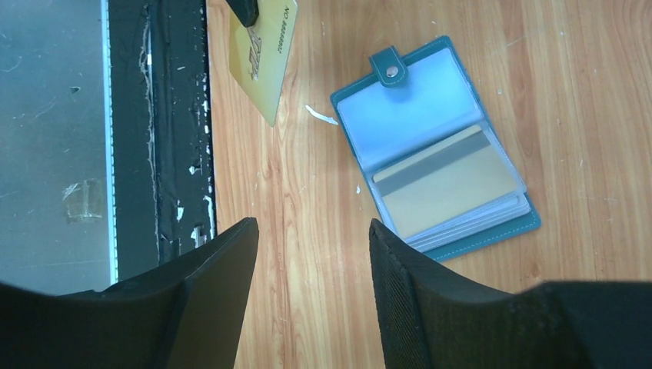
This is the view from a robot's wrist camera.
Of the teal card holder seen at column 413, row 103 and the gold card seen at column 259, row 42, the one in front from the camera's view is the gold card.
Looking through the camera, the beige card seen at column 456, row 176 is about 9 inches away.
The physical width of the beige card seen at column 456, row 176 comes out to 2 inches.
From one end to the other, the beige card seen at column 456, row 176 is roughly 3 inches.
